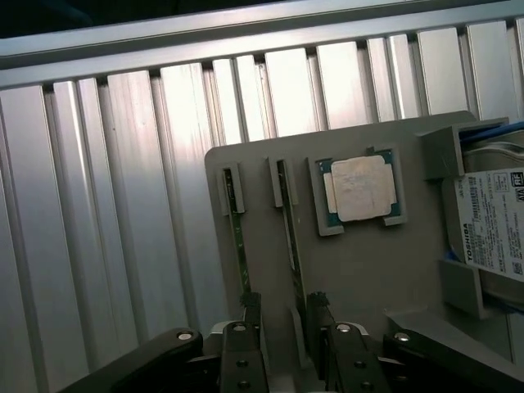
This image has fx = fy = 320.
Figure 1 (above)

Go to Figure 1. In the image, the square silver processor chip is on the right.
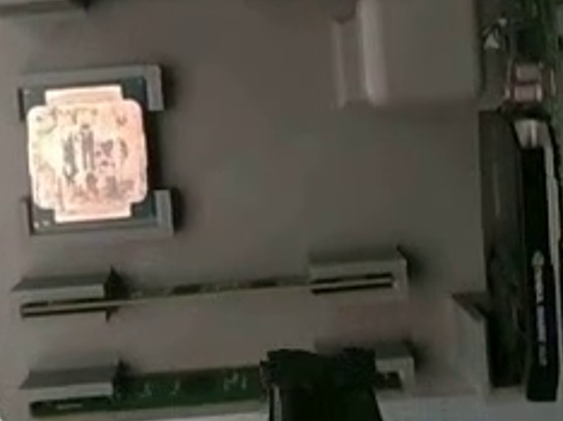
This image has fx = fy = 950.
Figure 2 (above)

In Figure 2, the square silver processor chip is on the left.
